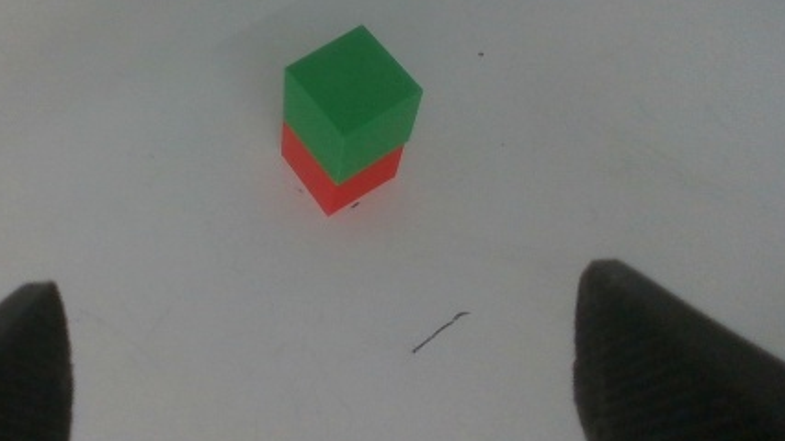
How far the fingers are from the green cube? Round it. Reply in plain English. approx 29 cm
